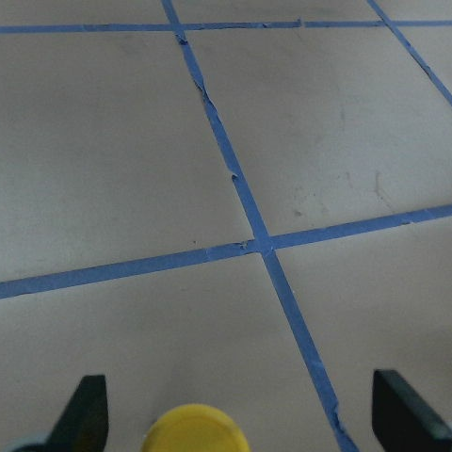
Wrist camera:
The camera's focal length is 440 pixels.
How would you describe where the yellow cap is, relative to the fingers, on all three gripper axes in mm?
Left by 18 mm, down by 37 mm, forward by 37 mm.
